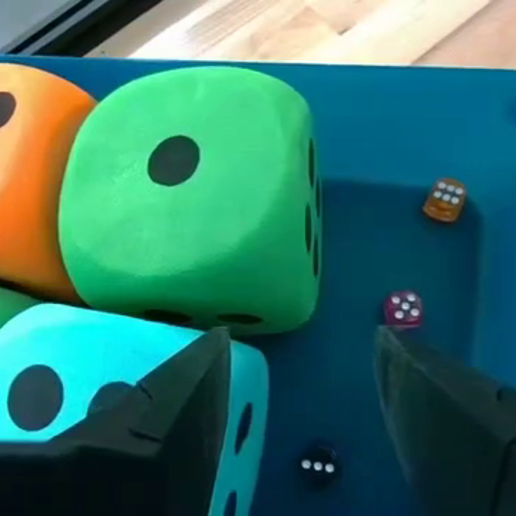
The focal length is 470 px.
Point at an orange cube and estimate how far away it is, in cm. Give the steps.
Location: (446, 199)
Edges: (438, 220), (452, 179)
Span in pixels = sqrt((452 - 438)**2 + (220 - 179)**2) = 43 px
Physical span ~ 1.8 cm
Distance from the camera = focal length * physical span / span in pixels = 470 * 1.8 / 43 = 19.7 cm
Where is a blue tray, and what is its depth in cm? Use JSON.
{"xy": [417, 123], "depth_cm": 17.4}
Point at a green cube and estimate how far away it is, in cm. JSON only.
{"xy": [191, 207], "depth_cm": 13.7}
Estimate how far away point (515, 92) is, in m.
0.149
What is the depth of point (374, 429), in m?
0.185
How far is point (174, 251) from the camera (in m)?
0.134
